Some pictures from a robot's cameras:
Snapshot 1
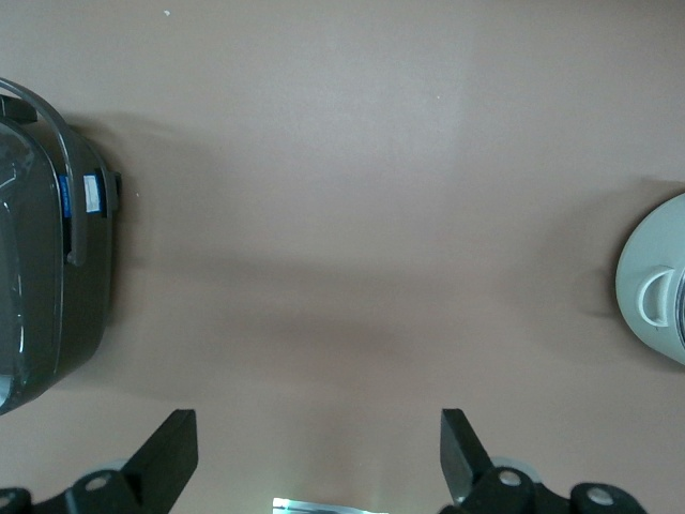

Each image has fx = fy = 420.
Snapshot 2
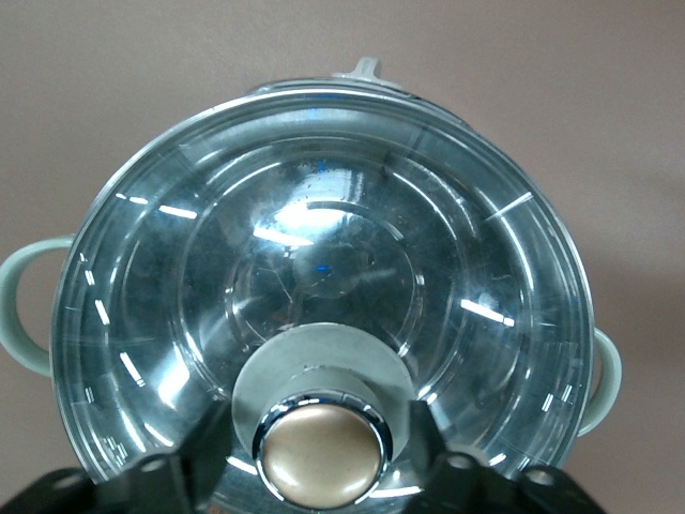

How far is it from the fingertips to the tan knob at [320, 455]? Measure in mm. approx. 31mm
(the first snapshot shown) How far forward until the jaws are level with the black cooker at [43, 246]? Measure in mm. approx. 289mm
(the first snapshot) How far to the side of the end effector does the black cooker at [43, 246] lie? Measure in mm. left by 320mm
